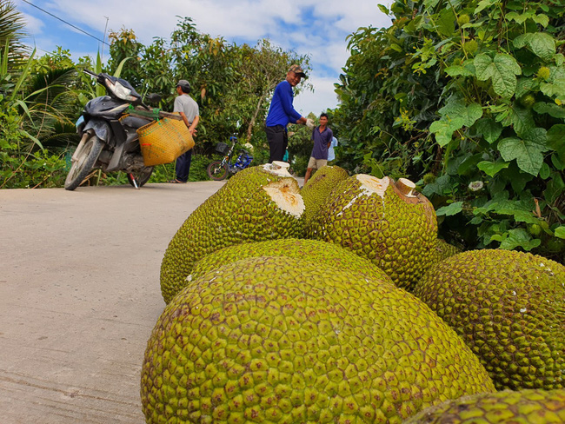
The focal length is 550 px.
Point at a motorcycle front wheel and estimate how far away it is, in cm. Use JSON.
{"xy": [83, 162], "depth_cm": 493.6}
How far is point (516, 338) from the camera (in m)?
2.01
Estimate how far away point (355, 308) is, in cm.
185.1
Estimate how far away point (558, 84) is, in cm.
236.5
